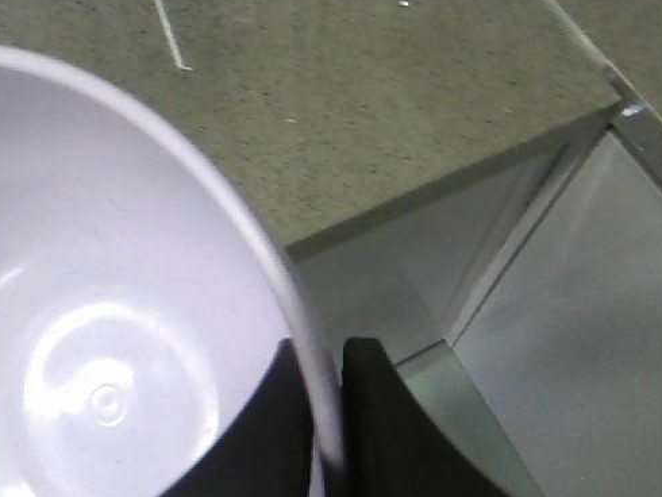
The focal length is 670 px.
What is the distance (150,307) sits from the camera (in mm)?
155

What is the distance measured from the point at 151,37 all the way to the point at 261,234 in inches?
17.22

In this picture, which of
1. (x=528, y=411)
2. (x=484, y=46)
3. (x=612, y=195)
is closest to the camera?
(x=484, y=46)

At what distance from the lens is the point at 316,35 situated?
497 mm

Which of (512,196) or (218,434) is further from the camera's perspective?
(512,196)

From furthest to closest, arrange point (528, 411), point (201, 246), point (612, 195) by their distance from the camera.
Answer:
1. point (528, 411)
2. point (612, 195)
3. point (201, 246)

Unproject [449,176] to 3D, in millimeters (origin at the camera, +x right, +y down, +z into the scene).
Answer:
(79, -48, 446)

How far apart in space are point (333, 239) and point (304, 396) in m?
0.350

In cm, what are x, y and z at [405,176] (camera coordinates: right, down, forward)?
(5.0, -4.8, 44.3)

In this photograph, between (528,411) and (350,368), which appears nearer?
(350,368)

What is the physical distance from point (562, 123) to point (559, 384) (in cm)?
46.8

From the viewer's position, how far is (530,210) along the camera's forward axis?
2.096 ft

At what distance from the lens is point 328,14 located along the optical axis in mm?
507

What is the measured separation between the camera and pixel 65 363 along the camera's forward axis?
0.517 feet

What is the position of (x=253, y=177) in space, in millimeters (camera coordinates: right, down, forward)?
(-51, -47, 442)

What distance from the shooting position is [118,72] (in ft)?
1.586

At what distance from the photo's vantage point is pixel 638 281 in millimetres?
588

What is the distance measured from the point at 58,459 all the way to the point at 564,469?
3.054 ft

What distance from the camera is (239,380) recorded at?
0.149m

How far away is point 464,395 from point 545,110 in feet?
2.563

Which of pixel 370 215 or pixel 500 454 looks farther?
pixel 500 454

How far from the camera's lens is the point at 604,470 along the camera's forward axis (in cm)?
83.1
